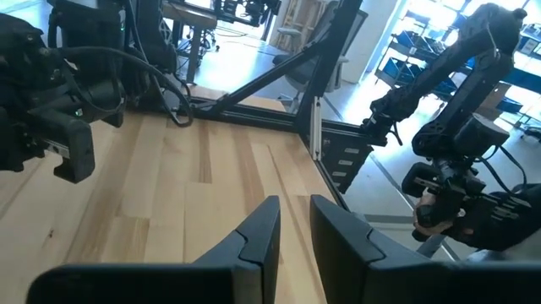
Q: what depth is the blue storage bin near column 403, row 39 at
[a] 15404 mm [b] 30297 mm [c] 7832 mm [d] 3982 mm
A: [d] 3982 mm
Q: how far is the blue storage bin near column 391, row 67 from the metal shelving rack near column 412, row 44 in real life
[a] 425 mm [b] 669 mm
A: [a] 425 mm
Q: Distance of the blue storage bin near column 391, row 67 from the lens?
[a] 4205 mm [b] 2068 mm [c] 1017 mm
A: [a] 4205 mm
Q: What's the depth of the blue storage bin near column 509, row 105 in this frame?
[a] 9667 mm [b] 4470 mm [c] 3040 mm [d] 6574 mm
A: [b] 4470 mm
